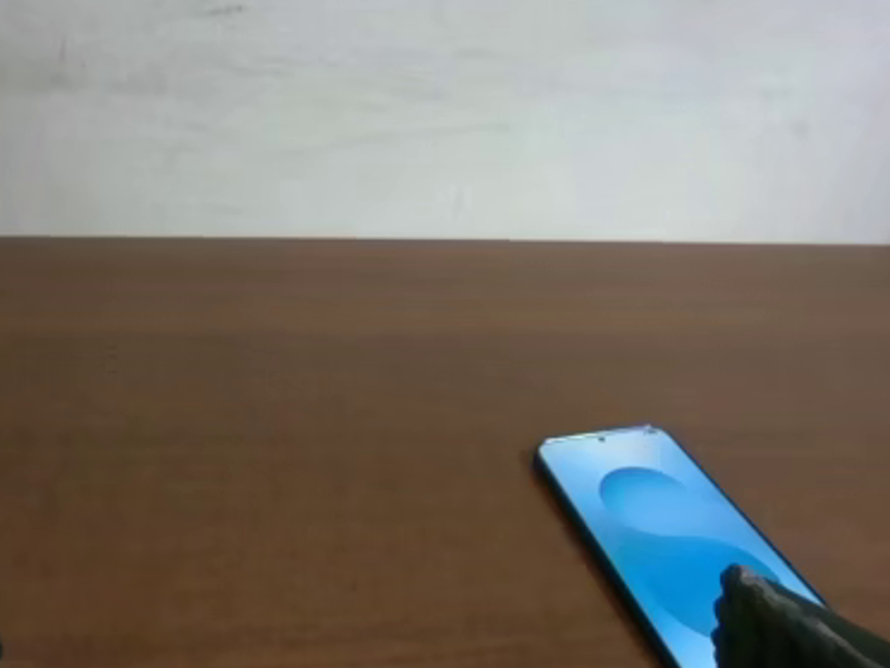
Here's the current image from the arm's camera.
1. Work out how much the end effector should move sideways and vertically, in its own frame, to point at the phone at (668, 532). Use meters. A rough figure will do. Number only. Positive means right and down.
+0.14, +0.15
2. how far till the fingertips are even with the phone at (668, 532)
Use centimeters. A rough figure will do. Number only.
20
